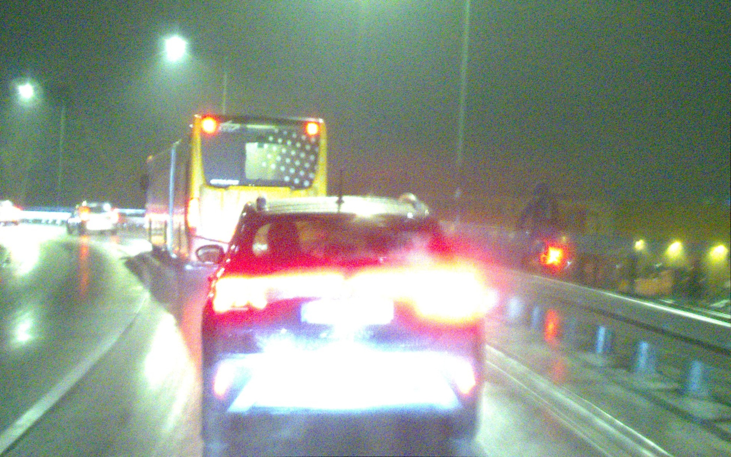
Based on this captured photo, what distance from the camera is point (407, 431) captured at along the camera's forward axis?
7028mm

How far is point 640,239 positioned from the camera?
19.9 meters

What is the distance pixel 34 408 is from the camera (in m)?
9.30

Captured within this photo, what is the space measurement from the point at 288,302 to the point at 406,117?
46.2 inches

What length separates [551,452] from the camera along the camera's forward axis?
7.81 metres

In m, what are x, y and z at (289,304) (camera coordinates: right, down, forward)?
(-0.40, 0.43, 7.03)

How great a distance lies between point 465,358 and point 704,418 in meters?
2.56

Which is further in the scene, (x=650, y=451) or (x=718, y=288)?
(x=718, y=288)

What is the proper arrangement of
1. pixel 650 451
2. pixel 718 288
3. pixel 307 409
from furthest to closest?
pixel 718 288 → pixel 650 451 → pixel 307 409

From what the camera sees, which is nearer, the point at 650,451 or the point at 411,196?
the point at 411,196

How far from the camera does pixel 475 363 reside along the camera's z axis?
708cm

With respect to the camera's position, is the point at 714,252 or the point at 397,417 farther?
the point at 714,252

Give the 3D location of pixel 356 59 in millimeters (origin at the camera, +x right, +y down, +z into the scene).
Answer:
(-38, -892, 7133)

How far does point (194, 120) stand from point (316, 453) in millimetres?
16377

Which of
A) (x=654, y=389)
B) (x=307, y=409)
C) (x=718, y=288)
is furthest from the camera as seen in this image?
(x=718, y=288)

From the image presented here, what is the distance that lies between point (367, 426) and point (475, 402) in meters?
0.60

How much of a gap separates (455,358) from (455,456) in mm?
525

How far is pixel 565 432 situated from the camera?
28.2 ft

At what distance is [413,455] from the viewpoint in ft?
22.6

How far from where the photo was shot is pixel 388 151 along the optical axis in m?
7.09

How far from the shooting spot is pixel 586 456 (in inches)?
304

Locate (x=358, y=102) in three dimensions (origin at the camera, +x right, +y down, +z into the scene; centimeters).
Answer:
(-2, -66, 715)

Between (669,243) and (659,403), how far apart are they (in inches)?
385
